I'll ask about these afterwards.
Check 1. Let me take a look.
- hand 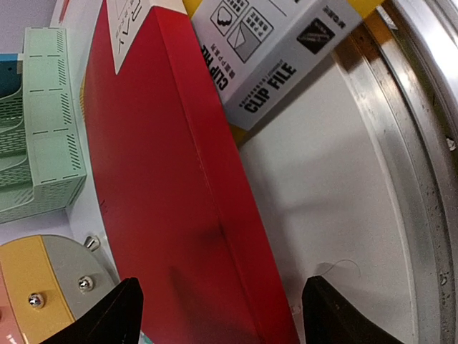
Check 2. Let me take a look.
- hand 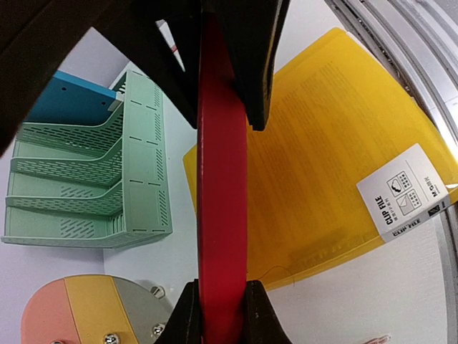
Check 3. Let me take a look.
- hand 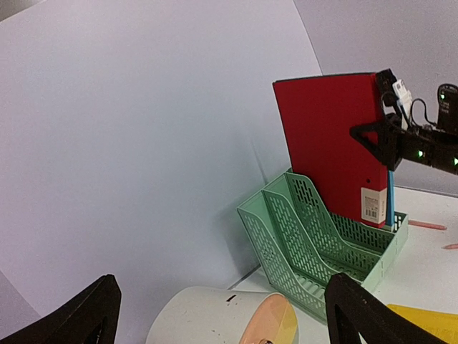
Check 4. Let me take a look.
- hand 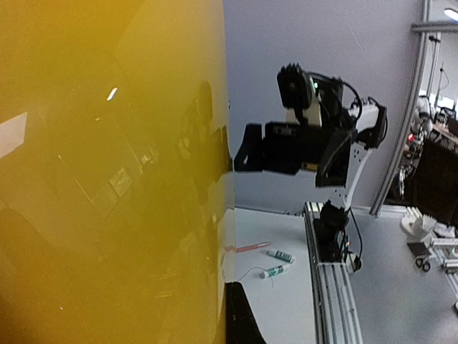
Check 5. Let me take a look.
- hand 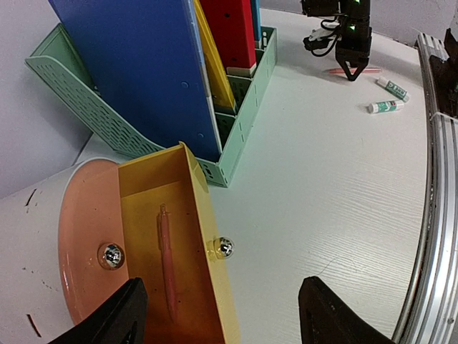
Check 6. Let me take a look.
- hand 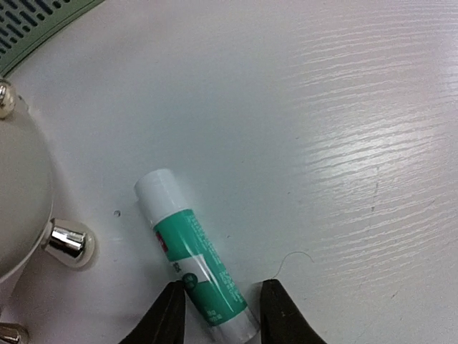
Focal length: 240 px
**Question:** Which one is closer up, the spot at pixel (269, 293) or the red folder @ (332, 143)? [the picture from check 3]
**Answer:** spot at pixel (269, 293)

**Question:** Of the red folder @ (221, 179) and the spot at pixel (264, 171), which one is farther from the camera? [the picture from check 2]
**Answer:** spot at pixel (264, 171)

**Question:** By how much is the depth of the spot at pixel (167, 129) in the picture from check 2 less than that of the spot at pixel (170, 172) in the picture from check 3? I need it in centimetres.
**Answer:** 11.3

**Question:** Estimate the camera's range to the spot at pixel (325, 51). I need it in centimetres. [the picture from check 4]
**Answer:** 64.9

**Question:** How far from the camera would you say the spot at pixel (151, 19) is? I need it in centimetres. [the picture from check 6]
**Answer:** 15.4

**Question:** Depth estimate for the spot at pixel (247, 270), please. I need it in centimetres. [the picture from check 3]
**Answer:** 71.3

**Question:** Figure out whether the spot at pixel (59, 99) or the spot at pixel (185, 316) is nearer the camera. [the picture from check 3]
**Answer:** spot at pixel (185, 316)

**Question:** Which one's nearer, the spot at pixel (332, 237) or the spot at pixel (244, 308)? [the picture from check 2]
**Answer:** spot at pixel (244, 308)

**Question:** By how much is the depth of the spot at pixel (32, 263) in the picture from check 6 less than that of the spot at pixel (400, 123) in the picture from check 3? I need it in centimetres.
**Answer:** 16.4

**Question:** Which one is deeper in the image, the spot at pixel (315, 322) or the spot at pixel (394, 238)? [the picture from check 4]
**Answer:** spot at pixel (394, 238)

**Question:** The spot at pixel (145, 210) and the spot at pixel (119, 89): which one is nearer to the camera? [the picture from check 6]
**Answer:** spot at pixel (145, 210)

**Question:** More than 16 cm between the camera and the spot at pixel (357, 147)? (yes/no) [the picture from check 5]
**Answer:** yes

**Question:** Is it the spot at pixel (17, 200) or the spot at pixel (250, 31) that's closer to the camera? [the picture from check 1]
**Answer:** spot at pixel (250, 31)

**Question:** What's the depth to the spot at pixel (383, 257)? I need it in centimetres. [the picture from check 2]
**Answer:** 18.5

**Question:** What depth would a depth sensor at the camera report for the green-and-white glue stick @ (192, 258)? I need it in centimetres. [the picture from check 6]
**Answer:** 9.4

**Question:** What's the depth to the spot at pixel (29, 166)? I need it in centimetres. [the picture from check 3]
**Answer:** 40.8

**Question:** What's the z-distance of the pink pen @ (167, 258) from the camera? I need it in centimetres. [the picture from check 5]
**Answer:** 27.2

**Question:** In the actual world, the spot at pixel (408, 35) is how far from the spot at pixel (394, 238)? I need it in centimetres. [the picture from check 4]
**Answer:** 72.0

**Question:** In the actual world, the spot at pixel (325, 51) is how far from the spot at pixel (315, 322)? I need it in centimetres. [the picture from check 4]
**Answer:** 76.4

